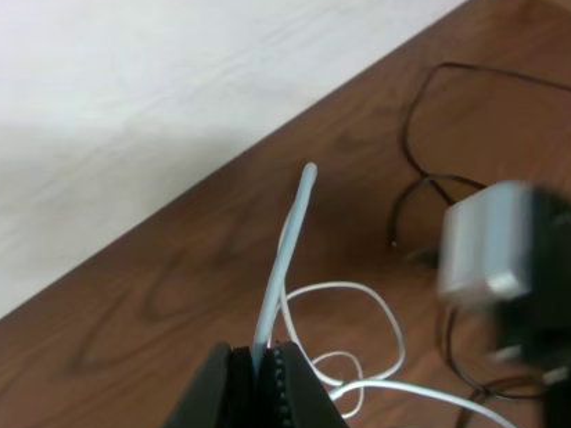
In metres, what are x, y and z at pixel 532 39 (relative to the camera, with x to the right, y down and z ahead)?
(0.384, -0.272, 0.718)

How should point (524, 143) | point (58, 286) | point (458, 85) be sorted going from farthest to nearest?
1. point (458, 85)
2. point (524, 143)
3. point (58, 286)

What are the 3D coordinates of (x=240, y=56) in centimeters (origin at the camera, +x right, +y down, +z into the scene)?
(-5.0, -17.2, 48.7)

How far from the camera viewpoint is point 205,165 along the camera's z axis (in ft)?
1.885

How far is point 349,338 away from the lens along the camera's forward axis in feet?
1.579

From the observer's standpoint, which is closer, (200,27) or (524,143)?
(200,27)

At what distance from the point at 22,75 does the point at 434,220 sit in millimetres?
456

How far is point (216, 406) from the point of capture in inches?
2.63

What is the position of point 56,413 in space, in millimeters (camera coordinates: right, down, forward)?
(-234, 203, 443)

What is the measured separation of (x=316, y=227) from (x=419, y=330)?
16.2 centimetres

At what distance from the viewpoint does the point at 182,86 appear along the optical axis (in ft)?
1.499

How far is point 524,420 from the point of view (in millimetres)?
441

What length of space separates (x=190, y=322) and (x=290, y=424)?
44.9 cm

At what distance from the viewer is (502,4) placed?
30.11 inches

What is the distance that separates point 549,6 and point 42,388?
3.011 ft

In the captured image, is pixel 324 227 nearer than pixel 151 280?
No

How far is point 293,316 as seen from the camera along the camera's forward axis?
493 millimetres

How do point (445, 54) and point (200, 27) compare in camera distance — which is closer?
point (200, 27)

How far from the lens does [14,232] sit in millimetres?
427

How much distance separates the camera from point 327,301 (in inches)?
19.81

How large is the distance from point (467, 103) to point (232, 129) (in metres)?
0.340

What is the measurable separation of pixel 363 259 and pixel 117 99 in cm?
31.8

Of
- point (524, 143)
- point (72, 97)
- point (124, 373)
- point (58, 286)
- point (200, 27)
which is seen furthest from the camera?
point (524, 143)
